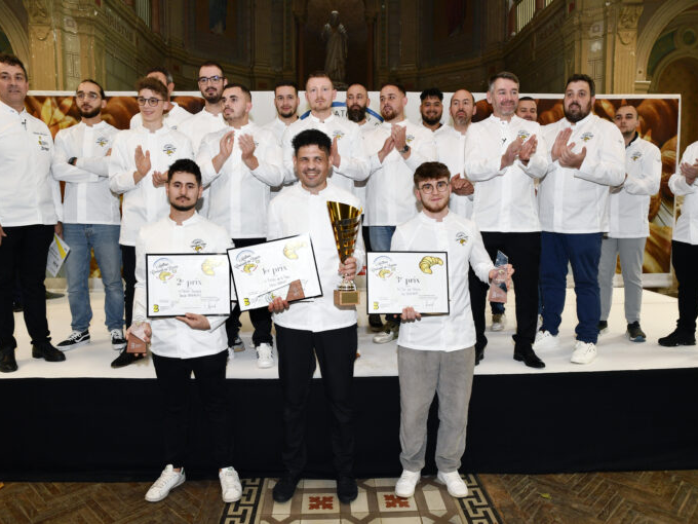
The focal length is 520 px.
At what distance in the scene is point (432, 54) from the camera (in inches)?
602

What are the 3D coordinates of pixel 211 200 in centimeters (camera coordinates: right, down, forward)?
(-93, -41, 353)

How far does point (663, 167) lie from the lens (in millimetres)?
7003

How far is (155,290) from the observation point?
241 centimetres

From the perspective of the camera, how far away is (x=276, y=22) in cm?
1589

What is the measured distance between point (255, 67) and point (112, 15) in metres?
5.91

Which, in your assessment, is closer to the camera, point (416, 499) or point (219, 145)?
point (416, 499)

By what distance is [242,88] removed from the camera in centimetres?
342

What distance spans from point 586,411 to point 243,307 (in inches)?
83.2

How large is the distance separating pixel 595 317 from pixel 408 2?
47.5 ft

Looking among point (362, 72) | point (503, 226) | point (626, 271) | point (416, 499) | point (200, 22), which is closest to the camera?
point (416, 499)

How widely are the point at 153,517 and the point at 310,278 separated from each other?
142cm

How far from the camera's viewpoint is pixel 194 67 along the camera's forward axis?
46.7 feet

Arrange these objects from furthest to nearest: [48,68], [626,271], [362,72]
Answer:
[362,72] → [48,68] → [626,271]

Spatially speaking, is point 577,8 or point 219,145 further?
point 577,8

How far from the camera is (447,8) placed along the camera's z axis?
14.9 metres

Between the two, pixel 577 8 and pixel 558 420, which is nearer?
pixel 558 420

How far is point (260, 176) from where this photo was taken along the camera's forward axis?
3.26 meters

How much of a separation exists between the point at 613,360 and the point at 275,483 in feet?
7.41

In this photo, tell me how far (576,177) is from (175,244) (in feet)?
8.37

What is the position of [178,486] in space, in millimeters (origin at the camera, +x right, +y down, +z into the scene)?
(-928, 1219, 2833)

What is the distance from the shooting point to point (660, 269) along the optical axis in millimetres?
7333

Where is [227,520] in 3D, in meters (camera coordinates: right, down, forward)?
(-0.59, 1.25, 2.52)
